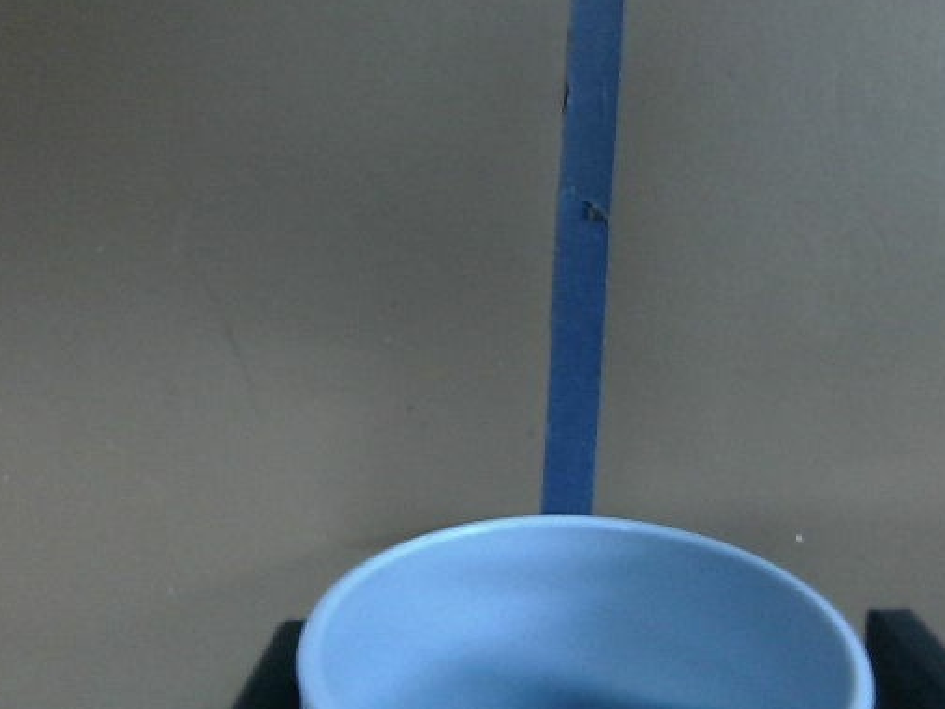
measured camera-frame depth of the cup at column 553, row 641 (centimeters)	15
